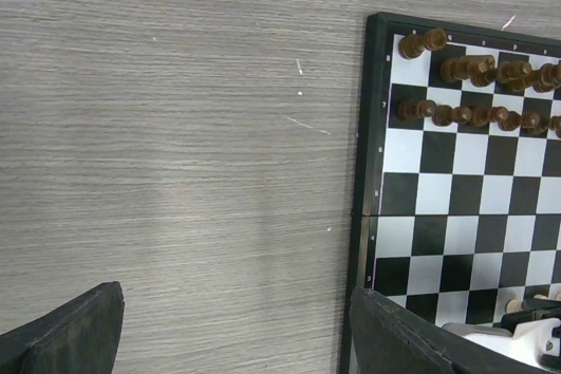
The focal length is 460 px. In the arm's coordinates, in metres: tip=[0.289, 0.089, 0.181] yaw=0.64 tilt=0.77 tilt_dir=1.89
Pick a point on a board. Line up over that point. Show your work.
Board: at (492, 217)
Going straight down, the gripper lands at: (163, 229)
Offset right in the picture ≈ 0.271 m
Offset up in the picture ≈ 0.002 m
Picture right, in the arm's axes = (cos(yaw), sin(yaw)) = (cos(0.64), sin(0.64)) = (0.802, 0.597)
Picture up, in the arm's axes = (-sin(yaw), cos(yaw)) = (-0.597, 0.802)
Move = offset right * picture right + offset up * picture up = 0.271 * (0.802, 0.597) + 0.002 * (-0.597, 0.802) = (0.216, 0.163) m
Target = tip + move = (0.289, 0.089) + (0.216, 0.163) = (0.505, 0.252) m
Length of the move = sqrt(0.216^2 + 0.163^2) = 0.271 m
Lined up before the move (within 0.02 m)? 0.271 >= 0.02, so no
